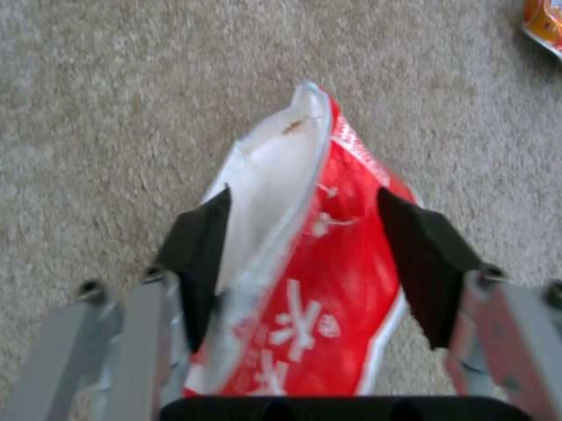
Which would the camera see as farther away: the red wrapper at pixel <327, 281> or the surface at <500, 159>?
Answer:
surface at <500, 159>
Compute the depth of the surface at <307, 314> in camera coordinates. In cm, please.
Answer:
12.2
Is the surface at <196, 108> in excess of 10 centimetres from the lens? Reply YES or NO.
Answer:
YES
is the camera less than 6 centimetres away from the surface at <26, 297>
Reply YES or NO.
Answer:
NO
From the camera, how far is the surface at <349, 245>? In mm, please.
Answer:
129
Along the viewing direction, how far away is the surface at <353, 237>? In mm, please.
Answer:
130
